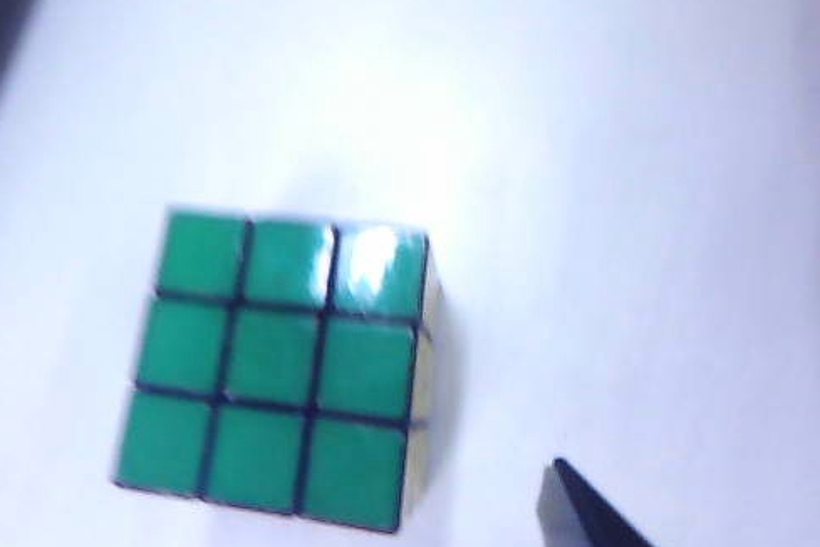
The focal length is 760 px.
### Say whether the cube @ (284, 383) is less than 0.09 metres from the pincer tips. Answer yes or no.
Yes.

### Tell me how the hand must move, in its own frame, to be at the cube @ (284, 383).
0.001 metres right; 0.031 metres down; 0.044 metres forward.

